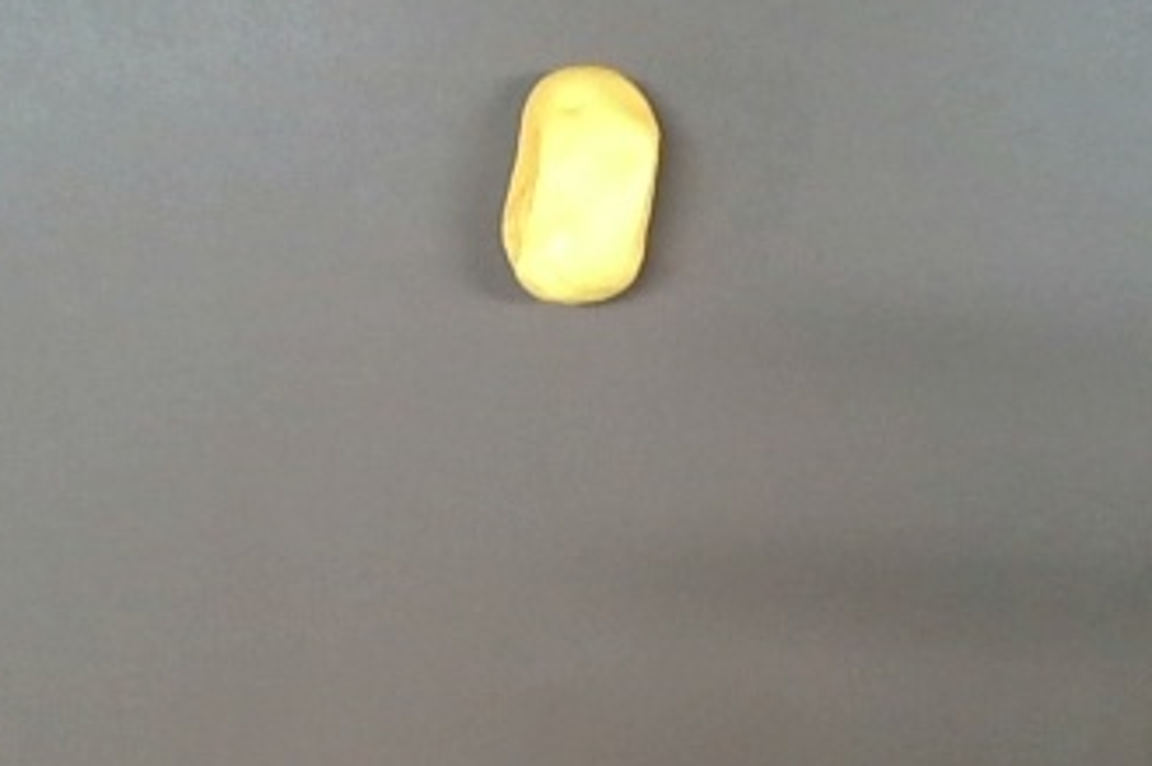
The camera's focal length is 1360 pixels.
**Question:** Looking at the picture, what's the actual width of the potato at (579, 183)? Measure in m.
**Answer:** Approximately 0.059 meters.

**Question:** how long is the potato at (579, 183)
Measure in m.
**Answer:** 0.092 meters.

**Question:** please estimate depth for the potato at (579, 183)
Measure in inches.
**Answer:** That's 20.7 inches.

